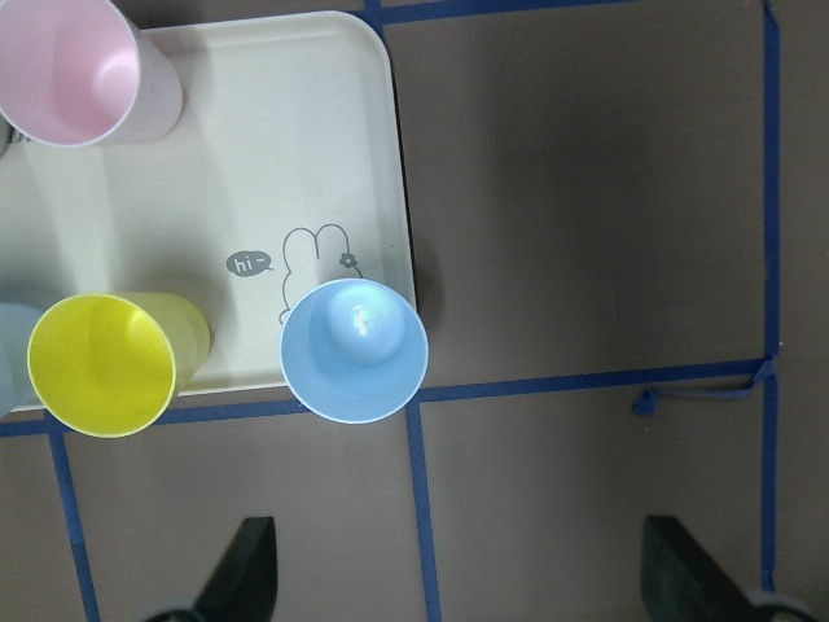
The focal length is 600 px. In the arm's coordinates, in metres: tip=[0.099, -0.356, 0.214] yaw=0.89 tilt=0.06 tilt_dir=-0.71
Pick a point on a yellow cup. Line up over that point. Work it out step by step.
Yellow cup: pixel (101, 364)
Going straight down, the gripper lands at: (438, 345)
Gap right in the image ≈ -0.196 m
Gap up in the image ≈ -0.001 m
Image right, in the arm's axes = (cos(yaw), sin(yaw)) = (cos(0.89), sin(0.89)) = (0.629, 0.777)
Image up, in the arm's axes = (-sin(yaw), cos(yaw)) = (-0.777, 0.629)
Move = gap right × image right + gap up × image up = -0.196 × (0.629, 0.777) + (-0.001) × (-0.777, 0.629) = (-0.123, -0.153) m
Target = tip + move = (0.099, -0.356) + (-0.123, -0.153) = (-0.024, -0.509) m
Length of the move = √((-0.123)² + (-0.153)²) = 0.196 m
Lined up to begin with (within 0.02 m)? 0.196 ≥ 0.02, so no
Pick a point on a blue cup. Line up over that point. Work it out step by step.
Blue cup: pixel (352, 351)
Going straight down, the gripper lands at: (438, 345)
Gap right in the image ≈ -0.053 m
Gap up in the image ≈ 0.001 m
Image right, in the arm's axes = (cos(yaw), sin(yaw)) = (cos(0.89), sin(0.89)) = (0.629, 0.777)
Image up, in the arm's axes = (-sin(yaw), cos(yaw)) = (-0.777, 0.629)
Move = gap right × image right + gap up × image up = -0.053 × (0.629, 0.777) + 0.001 × (-0.777, 0.629) = (-0.034, -0.041) m
Target = tip + move = (0.099, -0.356) + (-0.034, -0.041) = (0.065, -0.397) m
Length of the move = √((-0.034)² + (-0.041)²) = 0.053 m
Lined up to begin with (within 0.02 m)? 0.053 ≥ 0.02, so no
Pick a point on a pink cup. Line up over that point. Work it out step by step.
Pink cup: pixel (68, 68)
Going straight down, the gripper lands at: (438, 345)
Gap right in the image ≈ -0.197 m
Gap up in the image ≈ 0.162 m
Image right, in the arm's axes = (cos(yaw), sin(yaw)) = (cos(0.89), sin(0.89)) = (0.629, 0.777)
Image up, in the arm's axes = (-sin(yaw), cos(yaw)) = (-0.777, 0.629)
Move = gap right × image right + gap up × image up = -0.197 × (0.629, 0.777) + 0.162 × (-0.777, 0.629) = (-0.250, -0.051) m
Target = tip + move = (0.099, -0.356) + (-0.250, -0.051) = (-0.151, -0.407) m
Length of the move = √((-0.250)² + (-0.051)²) = 0.255 m
Lined up to begin with (within 0.02 m)? 0.255 ≥ 0.02, so no
